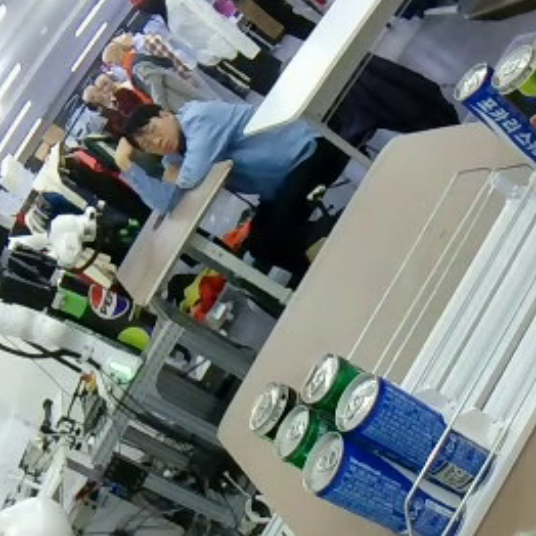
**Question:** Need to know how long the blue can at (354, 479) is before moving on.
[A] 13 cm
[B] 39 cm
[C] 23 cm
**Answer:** A

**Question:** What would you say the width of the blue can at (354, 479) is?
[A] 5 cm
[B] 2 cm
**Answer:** A

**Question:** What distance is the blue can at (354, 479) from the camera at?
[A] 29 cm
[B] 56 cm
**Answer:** B

